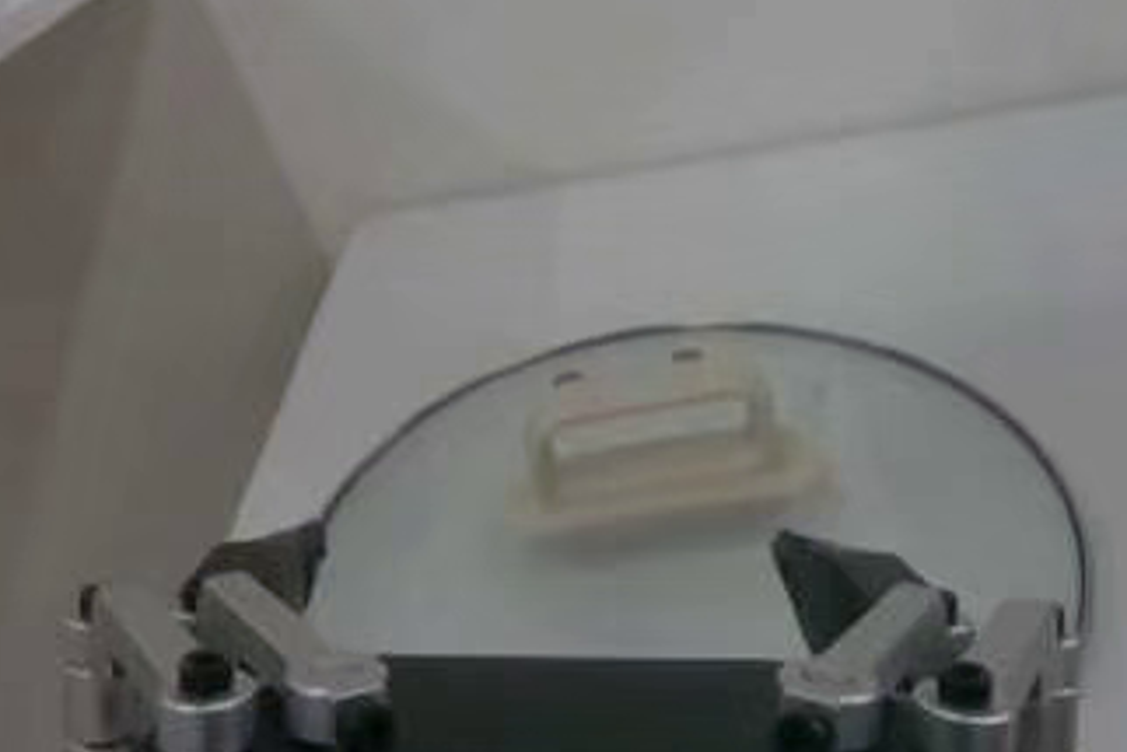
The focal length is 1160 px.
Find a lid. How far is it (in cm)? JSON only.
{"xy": [554, 522], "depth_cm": 40.0}
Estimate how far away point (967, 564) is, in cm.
38.7
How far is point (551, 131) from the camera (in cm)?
72.4
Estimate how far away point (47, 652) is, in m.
0.971
